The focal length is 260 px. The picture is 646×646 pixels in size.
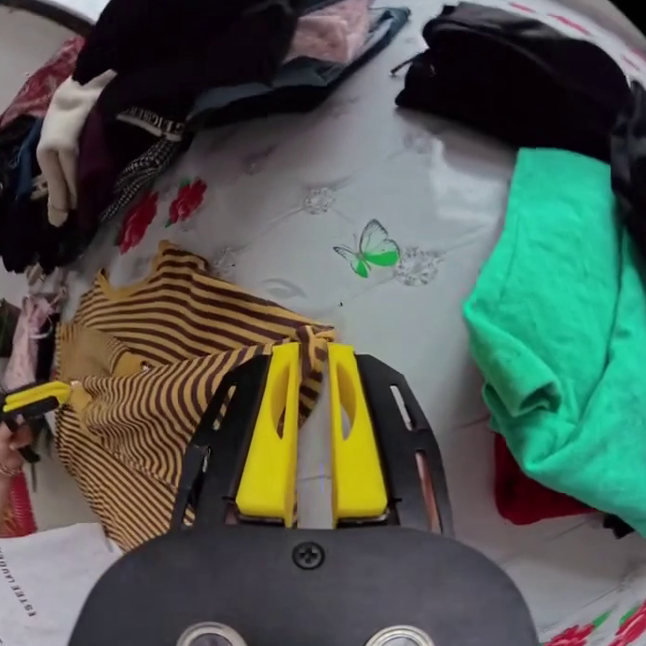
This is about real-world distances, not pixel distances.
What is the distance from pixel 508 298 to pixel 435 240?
0.090 m

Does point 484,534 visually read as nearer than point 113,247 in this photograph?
Yes

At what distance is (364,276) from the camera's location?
0.561 ft

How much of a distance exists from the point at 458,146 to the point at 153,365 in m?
0.333

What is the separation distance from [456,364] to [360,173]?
157 mm

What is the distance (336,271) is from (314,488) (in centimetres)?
14.5

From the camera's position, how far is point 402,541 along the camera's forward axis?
0.042 metres

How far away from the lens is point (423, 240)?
0.530 ft

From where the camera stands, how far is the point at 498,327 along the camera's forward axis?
0.254 ft

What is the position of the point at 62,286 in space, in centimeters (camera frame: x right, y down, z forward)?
(-62.0, -11.1, 43.2)

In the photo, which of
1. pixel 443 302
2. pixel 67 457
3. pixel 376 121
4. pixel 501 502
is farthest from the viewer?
pixel 67 457

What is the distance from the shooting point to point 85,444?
27.1 cm

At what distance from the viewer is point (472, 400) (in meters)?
0.129

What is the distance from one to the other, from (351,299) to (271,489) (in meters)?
0.130

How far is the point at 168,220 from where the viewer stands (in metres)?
0.289

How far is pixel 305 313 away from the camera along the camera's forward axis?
180mm

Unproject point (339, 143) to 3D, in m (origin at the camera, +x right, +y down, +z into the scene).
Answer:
(0.019, -0.163, 0.209)

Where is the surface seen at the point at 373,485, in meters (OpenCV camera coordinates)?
(0.014, 0.042, 0.060)

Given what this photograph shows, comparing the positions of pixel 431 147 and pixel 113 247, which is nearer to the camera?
pixel 431 147

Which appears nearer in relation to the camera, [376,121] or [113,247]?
[376,121]

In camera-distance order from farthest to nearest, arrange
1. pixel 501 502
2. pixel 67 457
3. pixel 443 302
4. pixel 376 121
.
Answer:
pixel 67 457
pixel 376 121
pixel 443 302
pixel 501 502

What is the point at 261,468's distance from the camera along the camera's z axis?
63mm

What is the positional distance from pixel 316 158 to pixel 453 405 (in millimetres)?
222
